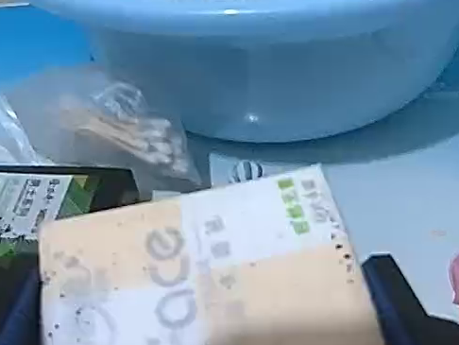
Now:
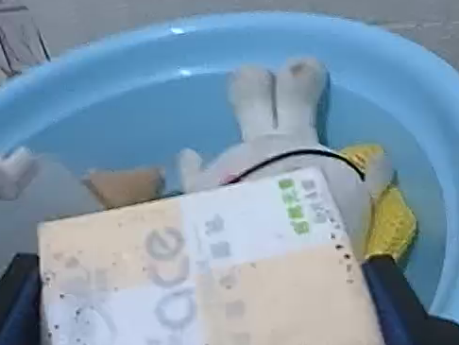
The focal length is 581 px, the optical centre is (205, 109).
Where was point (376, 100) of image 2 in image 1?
out of view
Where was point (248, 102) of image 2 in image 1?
out of view
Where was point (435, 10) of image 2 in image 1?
out of view
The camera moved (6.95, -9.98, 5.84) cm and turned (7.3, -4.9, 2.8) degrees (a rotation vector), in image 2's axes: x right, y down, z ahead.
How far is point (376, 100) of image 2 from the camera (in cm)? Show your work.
Match in image 1: out of view, so can't triangulate
Depth ~ 24.6 cm
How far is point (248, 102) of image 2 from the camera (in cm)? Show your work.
Match in image 1: out of view, so can't triangulate
Depth ~ 28.1 cm
